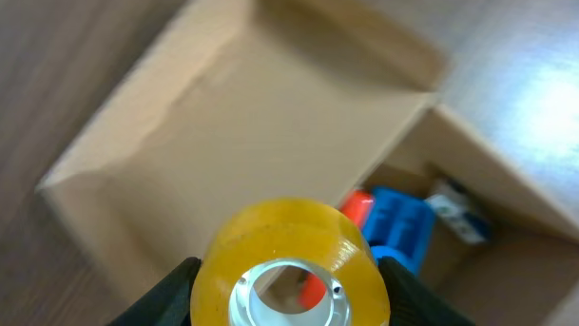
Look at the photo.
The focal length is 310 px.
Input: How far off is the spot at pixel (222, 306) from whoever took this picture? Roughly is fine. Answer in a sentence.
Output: The spot at pixel (222, 306) lies at roughly 75 mm from the camera.
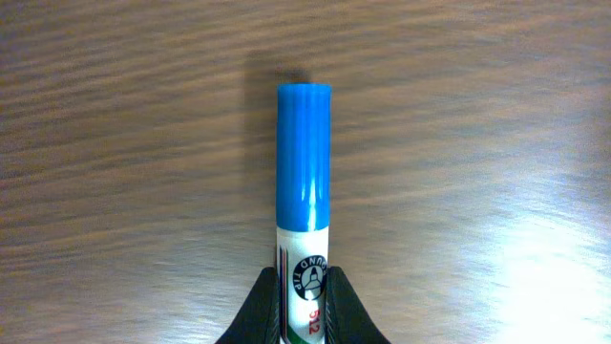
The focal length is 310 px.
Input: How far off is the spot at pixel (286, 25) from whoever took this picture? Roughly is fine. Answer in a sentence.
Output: The spot at pixel (286, 25) lies at roughly 89 mm from the camera.
